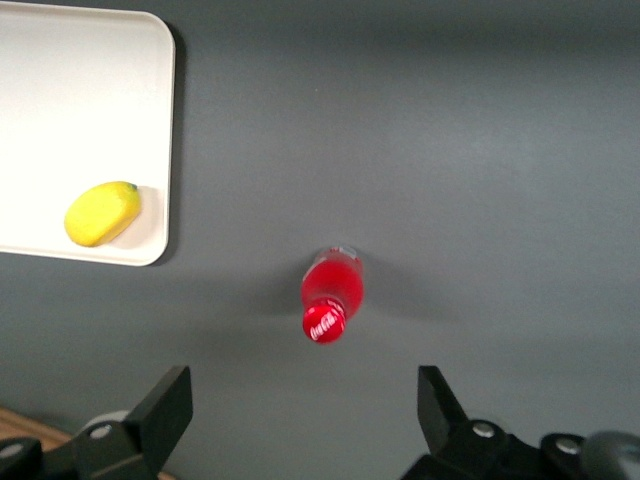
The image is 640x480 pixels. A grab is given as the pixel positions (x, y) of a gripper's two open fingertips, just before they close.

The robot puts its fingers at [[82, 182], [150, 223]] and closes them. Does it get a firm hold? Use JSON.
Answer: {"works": true}

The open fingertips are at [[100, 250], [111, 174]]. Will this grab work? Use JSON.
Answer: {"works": true}

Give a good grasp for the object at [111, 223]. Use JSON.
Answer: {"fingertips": [[106, 175], [116, 252]]}

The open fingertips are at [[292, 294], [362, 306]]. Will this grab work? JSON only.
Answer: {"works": true}

